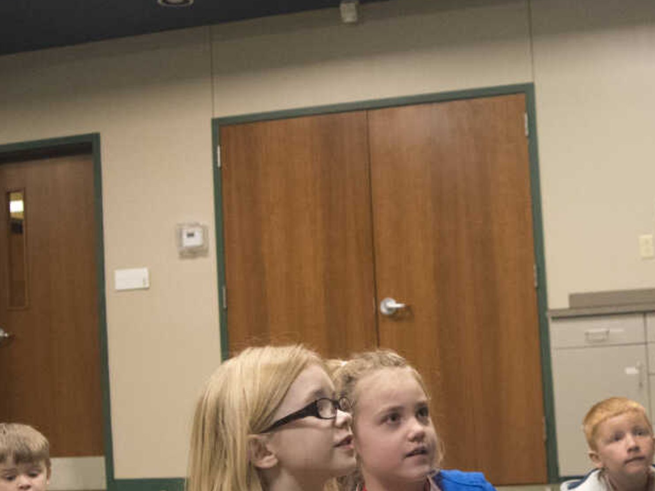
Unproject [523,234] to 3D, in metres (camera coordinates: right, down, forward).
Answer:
(1.06, -0.06, 5.73)

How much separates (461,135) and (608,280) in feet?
3.75

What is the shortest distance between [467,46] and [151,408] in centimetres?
280

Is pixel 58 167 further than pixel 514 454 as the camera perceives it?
Yes

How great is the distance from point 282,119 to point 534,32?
1523 millimetres

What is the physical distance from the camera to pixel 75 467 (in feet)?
22.3

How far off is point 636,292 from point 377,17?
85.1 inches

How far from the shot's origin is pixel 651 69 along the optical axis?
553 cm

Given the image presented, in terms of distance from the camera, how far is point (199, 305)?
6456 millimetres

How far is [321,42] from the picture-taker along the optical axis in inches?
246

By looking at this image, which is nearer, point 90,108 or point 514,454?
point 514,454

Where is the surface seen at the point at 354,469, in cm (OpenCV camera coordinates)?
(4, 35, 168)

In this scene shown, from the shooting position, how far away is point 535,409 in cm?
557

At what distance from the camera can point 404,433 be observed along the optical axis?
176 cm

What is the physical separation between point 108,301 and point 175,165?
91cm

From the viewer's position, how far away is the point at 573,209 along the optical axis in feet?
18.5

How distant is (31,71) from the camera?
6.96 metres

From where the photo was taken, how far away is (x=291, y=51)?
6.31 m

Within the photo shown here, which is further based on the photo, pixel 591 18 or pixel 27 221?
pixel 27 221

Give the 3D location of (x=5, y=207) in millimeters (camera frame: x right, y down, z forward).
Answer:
(-1955, -223, 7132)

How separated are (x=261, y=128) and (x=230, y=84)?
33 cm
